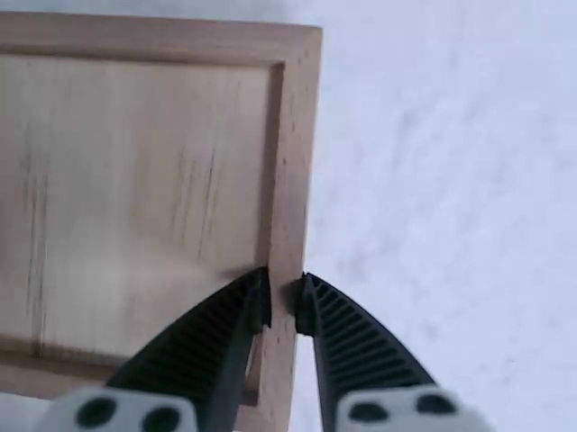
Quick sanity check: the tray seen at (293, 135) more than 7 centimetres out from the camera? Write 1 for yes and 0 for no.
1
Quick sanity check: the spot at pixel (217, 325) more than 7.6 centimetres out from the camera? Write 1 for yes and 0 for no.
1
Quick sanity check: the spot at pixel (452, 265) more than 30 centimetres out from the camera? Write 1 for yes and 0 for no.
0
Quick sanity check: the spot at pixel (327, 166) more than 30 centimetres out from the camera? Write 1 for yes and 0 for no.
0
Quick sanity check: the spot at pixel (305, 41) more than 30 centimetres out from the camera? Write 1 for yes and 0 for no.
0
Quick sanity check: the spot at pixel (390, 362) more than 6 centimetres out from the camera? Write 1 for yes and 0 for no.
1
